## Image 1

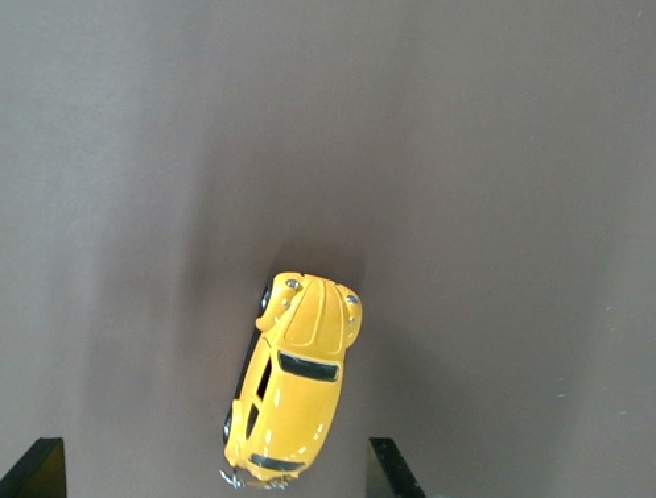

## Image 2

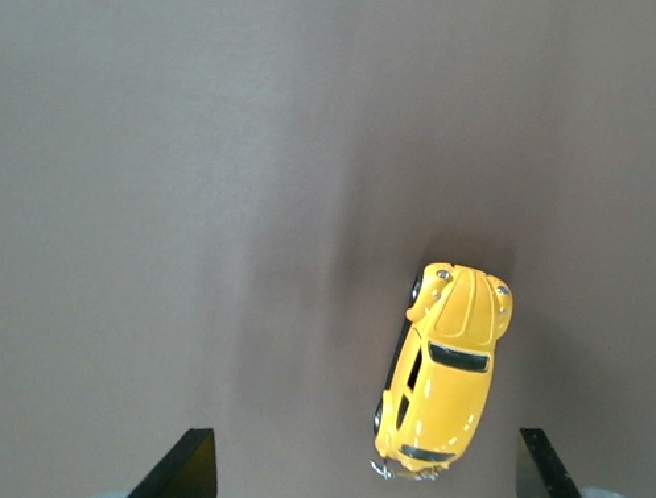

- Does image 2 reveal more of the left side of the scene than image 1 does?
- Yes
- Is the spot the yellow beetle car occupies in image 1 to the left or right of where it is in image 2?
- Left
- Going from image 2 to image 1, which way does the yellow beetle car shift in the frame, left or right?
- Left
